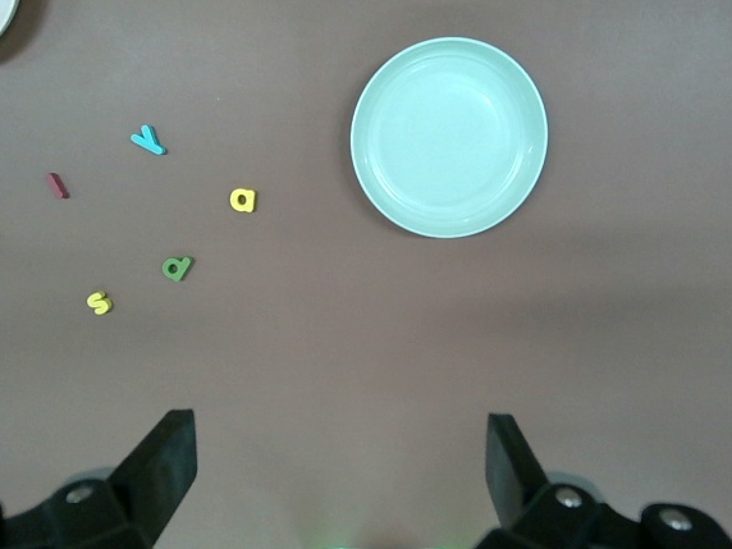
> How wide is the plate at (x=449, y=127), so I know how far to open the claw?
Roughly 19.7 centimeters
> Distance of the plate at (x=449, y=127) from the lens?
Roughly 51.6 centimeters
